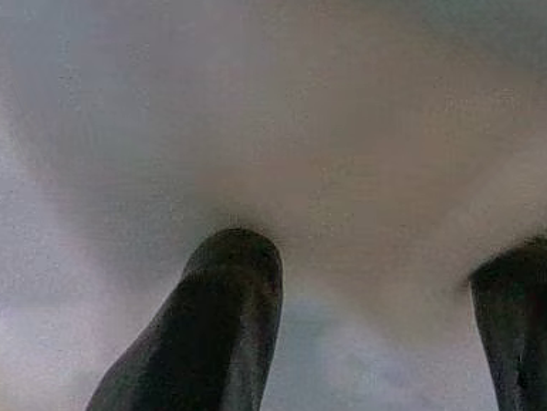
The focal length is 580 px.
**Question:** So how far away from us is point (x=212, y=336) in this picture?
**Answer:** 6.9 cm

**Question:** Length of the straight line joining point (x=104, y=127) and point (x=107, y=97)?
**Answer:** 0.5 cm

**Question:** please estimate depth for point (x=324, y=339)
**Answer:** 10.3 cm

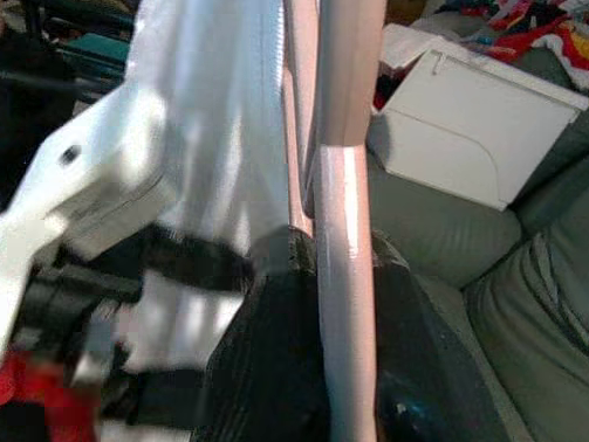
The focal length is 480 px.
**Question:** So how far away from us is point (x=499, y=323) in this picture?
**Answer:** 84.7 cm

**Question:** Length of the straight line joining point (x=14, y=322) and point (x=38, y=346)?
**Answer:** 1.2 cm

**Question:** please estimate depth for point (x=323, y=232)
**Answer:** 5.8 cm

